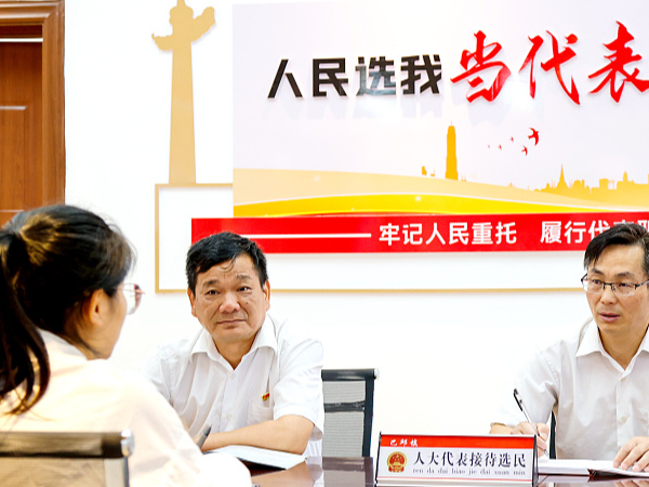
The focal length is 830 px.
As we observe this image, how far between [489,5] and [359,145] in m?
0.76

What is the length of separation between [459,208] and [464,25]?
737mm

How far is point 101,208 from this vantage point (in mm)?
3554

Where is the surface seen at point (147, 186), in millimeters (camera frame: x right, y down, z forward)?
(-751, -241, 3558)

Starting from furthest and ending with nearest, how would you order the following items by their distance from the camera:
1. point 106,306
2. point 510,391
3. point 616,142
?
point 616,142 > point 510,391 > point 106,306

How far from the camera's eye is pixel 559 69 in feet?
10.7

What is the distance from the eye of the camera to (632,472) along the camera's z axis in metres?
1.86

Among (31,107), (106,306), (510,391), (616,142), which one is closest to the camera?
(106,306)

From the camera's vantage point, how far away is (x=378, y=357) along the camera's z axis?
3380 millimetres

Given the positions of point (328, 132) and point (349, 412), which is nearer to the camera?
point (349, 412)

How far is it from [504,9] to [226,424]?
1.95 metres

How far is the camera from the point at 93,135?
361 centimetres

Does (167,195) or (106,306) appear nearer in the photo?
(106,306)

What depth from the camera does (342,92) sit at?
3.39m

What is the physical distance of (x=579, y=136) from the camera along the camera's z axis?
10.6 ft

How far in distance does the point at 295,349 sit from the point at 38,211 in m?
1.40

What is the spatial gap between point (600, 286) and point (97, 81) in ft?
7.54

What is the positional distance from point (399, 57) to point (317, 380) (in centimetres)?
149

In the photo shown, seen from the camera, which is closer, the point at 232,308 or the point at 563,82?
the point at 232,308

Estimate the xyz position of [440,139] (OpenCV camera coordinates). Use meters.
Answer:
(0.46, -0.42, 3.31)

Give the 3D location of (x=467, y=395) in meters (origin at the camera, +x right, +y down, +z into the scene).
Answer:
(0.58, 0.61, 3.34)

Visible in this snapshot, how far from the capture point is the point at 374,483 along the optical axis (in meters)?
1.80

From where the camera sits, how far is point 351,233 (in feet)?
11.1
